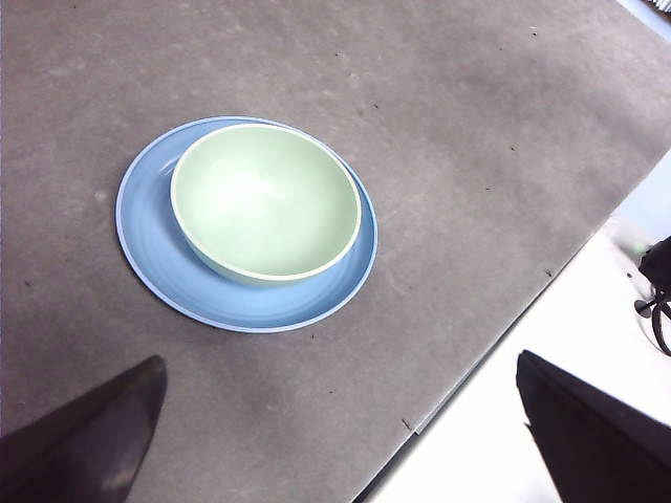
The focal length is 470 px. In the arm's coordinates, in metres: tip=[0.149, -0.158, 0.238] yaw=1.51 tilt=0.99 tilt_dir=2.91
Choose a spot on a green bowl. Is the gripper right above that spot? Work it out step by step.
Green bowl: at (263, 200)
Spot straight below the gripper: (259, 495)
Gap right in the picture ≈ -0.020 m
Gap up in the picture ≈ 0.220 m
Picture right, in the arm's axes = (cos(yaw), sin(yaw)) = (cos(1.51), sin(1.51)) = (0.061, 0.998)
Picture up, in the arm's axes = (-sin(yaw), cos(yaw)) = (-0.998, 0.061)
Move = gap right × picture right + gap up × picture up = -0.020 × (0.061, 0.998) + 0.220 × (-0.998, 0.061) = (-0.221, -0.007) m
Goal = tip + move = (0.149, -0.158) + (-0.221, -0.007) = (-0.072, -0.165) m
Length of the move = √((-0.221)² + (-0.007)²) = 0.221 m
Lined up (within 0.02 m)? 0.221 ≥ 0.02, so no
